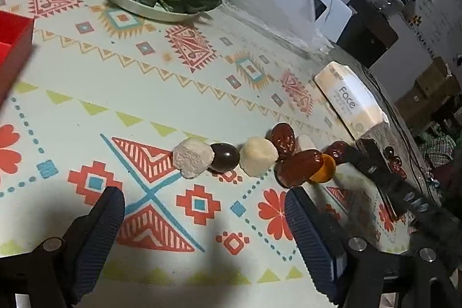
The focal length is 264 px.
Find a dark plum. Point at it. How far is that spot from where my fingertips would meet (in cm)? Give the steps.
Where the fingertips would meet: pixel (204, 188), depth ≈ 13.1 cm
Dark plum: pixel (224, 156), depth ≈ 20.6 cm
Ahead = object depth − fingertip depth = 20.6 − 13.1 = 7.5 cm
Right of the fingertips ≈ 1.6 cm
Down from the fingertips ≈ -0.5 cm
Distance = √(ahead² + right² + down²) = √(7.5² + 1.6² + (-0.5)²) = 7.7 cm
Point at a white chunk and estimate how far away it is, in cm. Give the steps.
Pixel: (257, 156)
Edge pixels: (244, 170), (271, 142)
Apparent size = √((271 − 244)² + (170 − 142)²) = 39 px
Actual size ≈ 3.6 cm
Depth = focal length × actual size ÷ apparent size = 264 × 3.6 ÷ 39 = 24.4 cm
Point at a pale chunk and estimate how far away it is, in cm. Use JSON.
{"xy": [190, 158], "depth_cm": 19.2}
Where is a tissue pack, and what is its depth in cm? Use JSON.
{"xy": [350, 96], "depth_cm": 40.2}
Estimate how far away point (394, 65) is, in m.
1.918
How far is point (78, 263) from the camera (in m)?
0.067
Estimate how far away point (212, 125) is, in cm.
25.4
